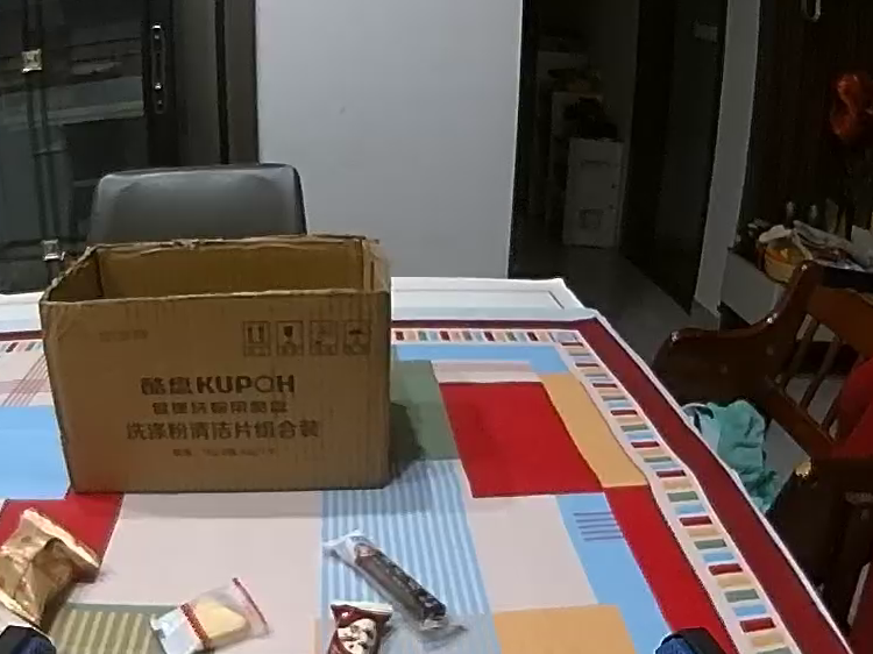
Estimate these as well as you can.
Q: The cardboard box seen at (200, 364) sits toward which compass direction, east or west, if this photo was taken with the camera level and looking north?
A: West.
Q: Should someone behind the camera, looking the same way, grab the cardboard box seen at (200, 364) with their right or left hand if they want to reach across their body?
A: Right.
